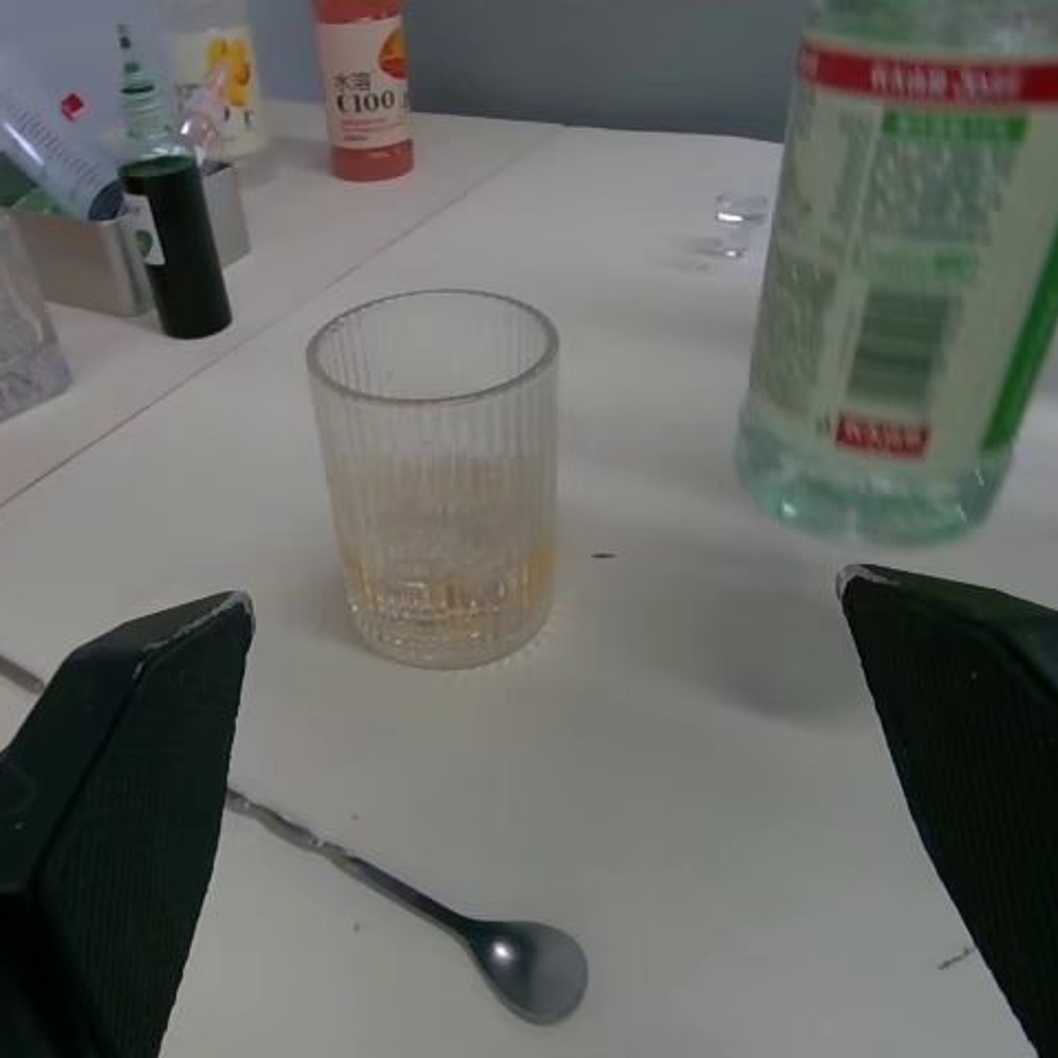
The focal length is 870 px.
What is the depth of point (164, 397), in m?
0.40
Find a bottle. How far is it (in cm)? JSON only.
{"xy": [375, 89], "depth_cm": 60.1}
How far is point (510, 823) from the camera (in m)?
0.22
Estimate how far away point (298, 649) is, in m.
0.27
